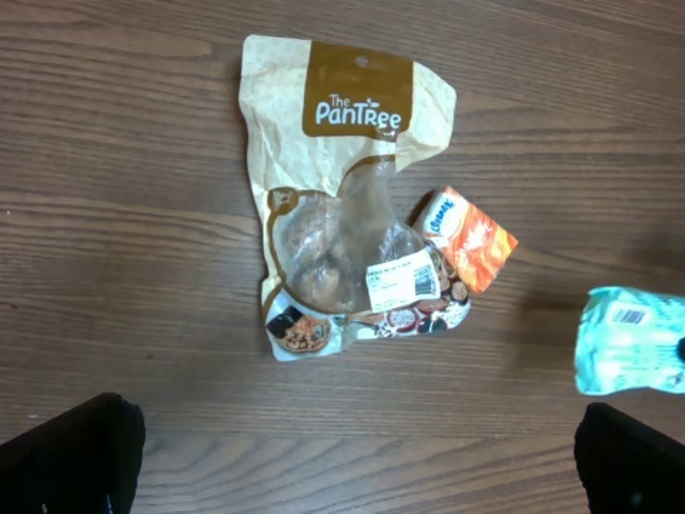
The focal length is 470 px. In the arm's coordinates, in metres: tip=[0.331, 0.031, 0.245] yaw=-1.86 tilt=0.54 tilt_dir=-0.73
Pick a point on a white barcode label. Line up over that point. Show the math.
White barcode label: pixel (401, 280)
Spot straight below the gripper: (267, 314)
Error right in the picture ≈ 0.084 m
Error up in the picture ≈ 0.025 m
Picture right, in the arm's axes = (cos(yaw), sin(yaw)) = (cos(-1.86), sin(-1.86)) = (-0.285, -0.958)
Picture up, in the arm's axes = (-sin(yaw), cos(yaw)) = (0.958, -0.285)
Move = error right × picture right + error up × picture up = 0.084 × (-0.285, -0.958) + 0.025 × (0.958, -0.285) = (0.000, -0.088) m
Goal = tip + move = (0.331, 0.031) + (0.000, -0.088) = (0.331, -0.057) m
Distance to move = √(0.000² + (-0.088)²) = 0.088 m
Lined up to begin with (within 0.02 m)? 0.088 ≥ 0.02, so no
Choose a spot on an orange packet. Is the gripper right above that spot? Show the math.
Orange packet: pixel (474, 243)
Spot straight below the gripper: (267, 314)
Error right in the picture ≈ 0.152 m
Error up in the picture ≈ 0.054 m
Picture right, in the arm's axes = (cos(yaw), sin(yaw)) = (cos(-1.86), sin(-1.86)) = (-0.285, -0.958)
Picture up, in the arm's axes = (-sin(yaw), cos(yaw)) = (0.958, -0.285)
Move = error right × picture right + error up × picture up = 0.152 × (-0.285, -0.958) + 0.054 × (0.958, -0.285) = (0.008, -0.161) m
Goal = tip + move = (0.331, 0.031) + (0.008, -0.161) = (0.339, -0.130) m
Distance to move = √(0.008² + (-0.161)²) = 0.161 m
Lined up (within 0.02 m)? 0.161 ≥ 0.02, so no
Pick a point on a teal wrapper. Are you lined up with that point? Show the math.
Teal wrapper: pixel (635, 321)
Spot straight below the gripper: (267, 314)
Error right in the picture ≈ 0.237 m
Error up in the picture ≈ 0.000 m
Picture right, in the arm's axes = (cos(yaw), sin(yaw)) = (cos(-1.86), sin(-1.86)) = (-0.285, -0.958)
Picture up, in the arm's axes = (-sin(yaw), cos(yaw)) = (0.958, -0.285)
Move = error right × picture right + error up × picture up = 0.237 × (-0.285, -0.958) + 0.000 × (0.958, -0.285) = (-0.068, -0.227) m
Goal = tip + move = (0.331, 0.031) + (-0.068, -0.227) = (0.263, -0.196) m
Distance to move = √((-0.068)² + (-0.227)²) = 0.237 m
Lined up (within 0.02 m)? 0.237 ≥ 0.02, so no
